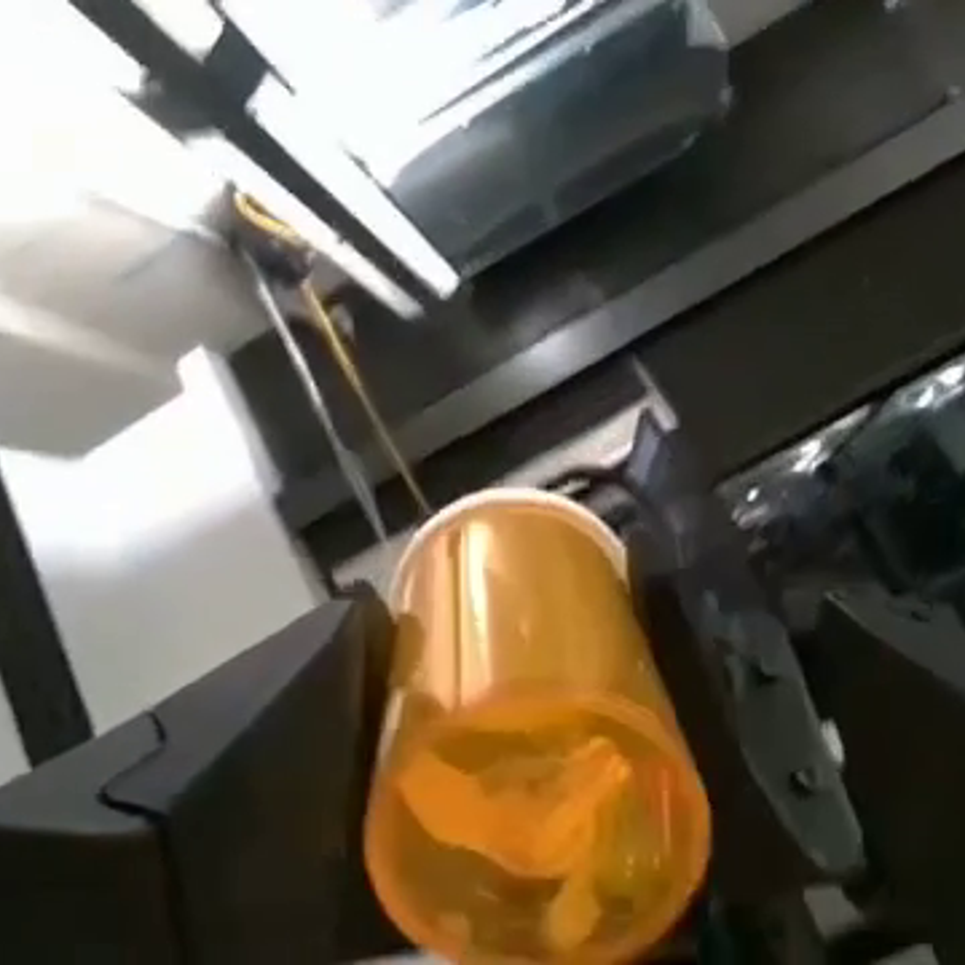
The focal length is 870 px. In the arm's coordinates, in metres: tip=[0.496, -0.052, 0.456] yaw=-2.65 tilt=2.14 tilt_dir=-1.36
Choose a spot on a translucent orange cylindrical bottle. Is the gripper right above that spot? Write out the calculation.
Translucent orange cylindrical bottle: at (518, 738)
Where the gripper would land: (681, 797)
Gap right in the picture ≈ -0.015 m
Gap up in the picture ≈ -0.007 m (as if seen from straight overhead; perspective puts the point's pixel above the landing spot)
Picture right, in the arm's axes = (cos(yaw), sin(yaw)) = (cos(-2.65), sin(-2.65)) = (-0.882, -0.472)
Picture up, in the arm's axes = (-sin(yaw), cos(yaw)) = (0.472, -0.882)
Move = gap right × picture right + gap up × picture up = -0.015 × (-0.882, -0.472) + (-0.007) × (0.472, -0.882) = (0.010, 0.013) m
New position = tip + move = (0.496, -0.052) + (0.010, 0.013) = (0.506, -0.039) m
Length of the move = √(0.010² + 0.013²) = 0.016 m
Lined up (within 0.02 m)? 0.016 < 0.02, so yes
